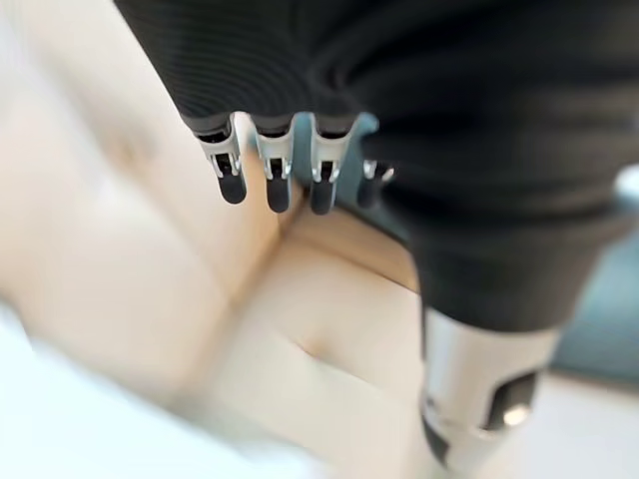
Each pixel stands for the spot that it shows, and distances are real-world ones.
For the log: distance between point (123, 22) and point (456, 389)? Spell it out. four hundred twenty-four millimetres
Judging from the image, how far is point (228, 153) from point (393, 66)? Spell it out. one hundred twenty-six millimetres
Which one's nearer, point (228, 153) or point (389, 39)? point (389, 39)
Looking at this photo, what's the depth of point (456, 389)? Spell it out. seventy millimetres
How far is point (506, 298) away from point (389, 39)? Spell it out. forty-eight millimetres
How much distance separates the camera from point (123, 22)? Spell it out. three hundred nine millimetres
